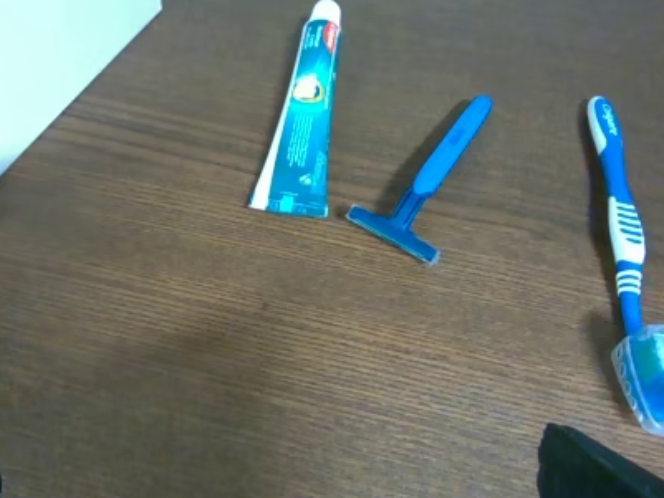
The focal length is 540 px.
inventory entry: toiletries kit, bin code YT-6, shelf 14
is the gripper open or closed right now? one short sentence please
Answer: the gripper looks open.
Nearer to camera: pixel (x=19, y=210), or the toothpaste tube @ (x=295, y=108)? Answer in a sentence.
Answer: Measured from the camera, the closer of pixel (x=19, y=210) and the toothpaste tube @ (x=295, y=108) is pixel (x=19, y=210).
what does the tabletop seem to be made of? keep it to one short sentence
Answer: it looks like dark brown wood or a wood-grain finish.
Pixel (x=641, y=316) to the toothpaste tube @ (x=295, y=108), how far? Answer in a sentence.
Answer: The distance from pixel (x=641, y=316) to the toothpaste tube @ (x=295, y=108) is 17.5 cm.
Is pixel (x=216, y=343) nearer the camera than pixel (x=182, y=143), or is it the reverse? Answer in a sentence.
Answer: Checking pixel (x=216, y=343) against pixel (x=182, y=143), the one with less depth is pixel (x=216, y=343).
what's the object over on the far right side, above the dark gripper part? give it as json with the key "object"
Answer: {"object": "toothbrush"}
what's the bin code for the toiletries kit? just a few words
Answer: bin code YT-6
